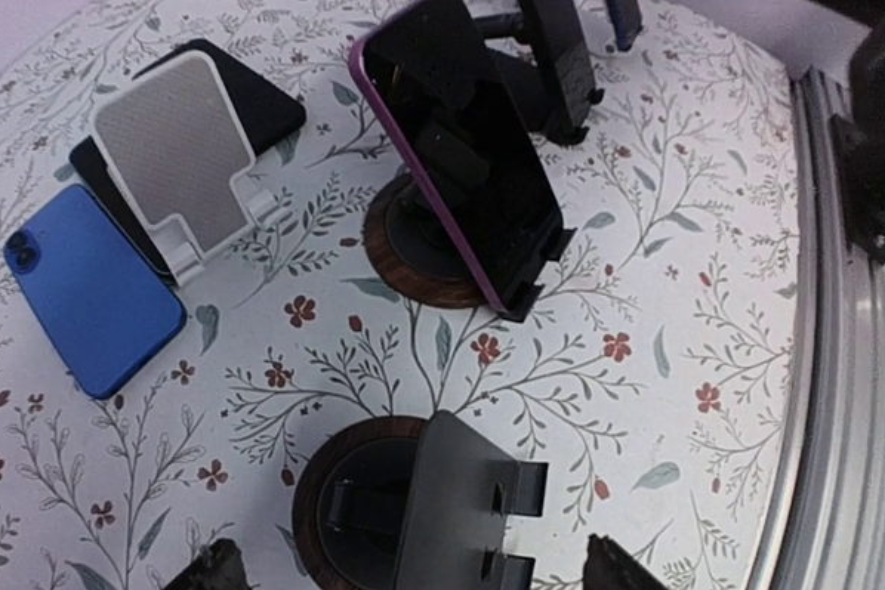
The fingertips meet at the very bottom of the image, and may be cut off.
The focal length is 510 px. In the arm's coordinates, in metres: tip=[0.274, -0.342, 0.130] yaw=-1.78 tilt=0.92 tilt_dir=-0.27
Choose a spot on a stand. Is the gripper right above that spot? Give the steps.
Stand: at (389, 507)
Where the gripper would land: (405, 563)
Offset right in the image ≈ -0.002 m
Offset up in the image ≈ 0.020 m
Image right, in the arm's axes = (cos(yaw), sin(yaw)) = (cos(-1.78), sin(-1.78)) = (-0.208, -0.978)
Image up, in the arm's axes = (-sin(yaw), cos(yaw)) = (0.978, -0.208)
Move = offset right × image right + offset up × image up = -0.002 × (-0.208, -0.978) + 0.020 × (0.978, -0.208) = (0.020, -0.002) m
Goal = tip + move = (0.274, -0.342) + (0.020, -0.002) = (0.294, -0.344) m
Distance to move = √(0.020² + (-0.002)²) = 0.02010 m
Lined up (within 0.02 m)? 0.02010 ≥ 0.02, so no
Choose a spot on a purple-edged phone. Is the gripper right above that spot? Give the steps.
Purple-edged phone: at (428, 79)
Where the gripper would land: (405, 563)
Offset right in the image ≈ 0.007 m
Offset up in the image ≈ 0.167 m
Image right, in the arm's axes = (cos(yaw), sin(yaw)) = (cos(-1.78), sin(-1.78)) = (-0.208, -0.978)
Image up, in the arm's axes = (-sin(yaw), cos(yaw)) = (0.978, -0.208)
Move = offset right × image right + offset up × image up = 0.007 × (-0.208, -0.978) + 0.167 × (0.978, -0.208) = (0.162, -0.042) m
Goal = tip + move = (0.274, -0.342) + (0.162, -0.042) = (0.436, -0.384) m
Distance to move = √(0.162² + (-0.042)²) = 0.167 m
Lined up (within 0.02 m)? 0.167 ≥ 0.02, so no
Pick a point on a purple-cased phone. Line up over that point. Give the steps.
Purple-cased phone: at (355, 56)
Where the gripper would land: (405, 563)
Offset right in the image ≈ -0.020 m
Offset up in the image ≈ 0.156 m
Image right, in the arm's axes = (cos(yaw), sin(yaw)) = (cos(-1.78), sin(-1.78)) = (-0.208, -0.978)
Image up, in the arm's axes = (-sin(yaw), cos(yaw)) = (0.978, -0.208)
Move = offset right × image right + offset up × image up = -0.020 × (-0.208, -0.978) + 0.156 × (0.978, -0.208) = (0.157, -0.013) m
Goal = tip + move = (0.274, -0.342) + (0.157, -0.013) = (0.431, -0.355) m
Distance to move = √(0.157² + (-0.013)²) = 0.158 m
Lined up already (within 0.02 m)? 0.158 ≥ 0.02, so no
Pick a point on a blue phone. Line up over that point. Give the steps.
Blue phone: at (107, 312)
Where the gripper would land: (405, 563)
Offset right in the image ≈ -0.157 m
Offset up in the image ≈ 0.112 m
Image right, in the arm's axes = (cos(yaw), sin(yaw)) = (cos(-1.78), sin(-1.78)) = (-0.208, -0.978)
Image up, in the arm's axes = (-sin(yaw), cos(yaw)) = (0.978, -0.208)
Move = offset right × image right + offset up × image up = -0.157 × (-0.208, -0.978) + 0.112 × (0.978, -0.208) = (0.142, 0.130) m
Goal = tip + move = (0.274, -0.342) + (0.142, 0.130) = (0.416, -0.212) m
Distance to move = √(0.142² + 0.130²) = 0.193 m
Lined up already (within 0.02 m)? 0.193 ≥ 0.02, so no
